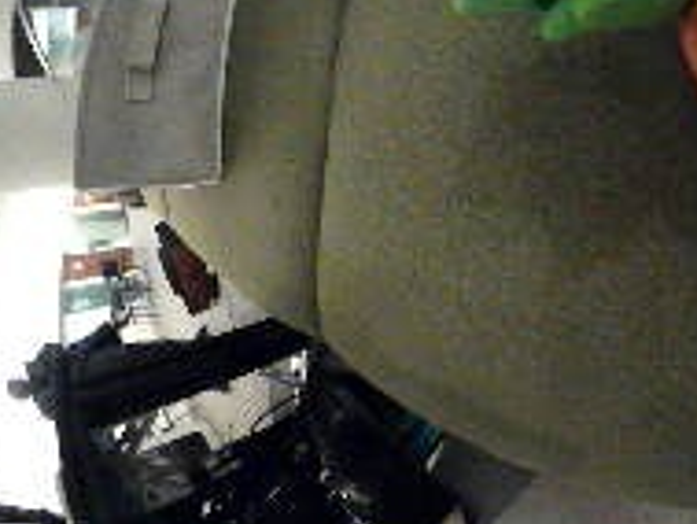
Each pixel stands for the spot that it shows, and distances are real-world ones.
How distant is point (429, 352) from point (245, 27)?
37.0 centimetres

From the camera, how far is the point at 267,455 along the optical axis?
438mm

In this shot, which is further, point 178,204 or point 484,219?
point 178,204

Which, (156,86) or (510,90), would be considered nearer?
(510,90)

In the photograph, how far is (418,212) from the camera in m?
0.15

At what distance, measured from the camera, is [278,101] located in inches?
8.62

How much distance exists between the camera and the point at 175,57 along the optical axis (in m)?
0.23

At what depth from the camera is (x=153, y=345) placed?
1.89 meters

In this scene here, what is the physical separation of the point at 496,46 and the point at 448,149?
5.9 cm

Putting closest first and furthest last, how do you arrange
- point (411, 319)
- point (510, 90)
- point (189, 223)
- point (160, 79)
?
point (510, 90)
point (411, 319)
point (160, 79)
point (189, 223)

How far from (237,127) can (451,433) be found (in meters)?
0.34

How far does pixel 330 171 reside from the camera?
7.73 inches

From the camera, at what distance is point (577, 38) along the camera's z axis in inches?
2.88

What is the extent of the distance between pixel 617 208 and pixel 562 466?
0.500 feet

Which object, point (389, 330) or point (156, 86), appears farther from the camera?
point (156, 86)

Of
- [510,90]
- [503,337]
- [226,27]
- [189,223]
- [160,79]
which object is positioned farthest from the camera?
[189,223]

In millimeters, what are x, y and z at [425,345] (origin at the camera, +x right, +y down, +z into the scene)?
(47, 53, 167)

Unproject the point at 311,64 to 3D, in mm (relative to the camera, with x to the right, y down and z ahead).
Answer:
(-32, -152, 186)

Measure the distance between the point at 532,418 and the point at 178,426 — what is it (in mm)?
4874

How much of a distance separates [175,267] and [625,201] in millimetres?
1374

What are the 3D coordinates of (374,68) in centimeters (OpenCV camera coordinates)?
(1.4, -12.1, 15.0)

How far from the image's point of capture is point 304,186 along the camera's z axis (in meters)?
0.22

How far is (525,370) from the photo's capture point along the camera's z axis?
0.13 meters
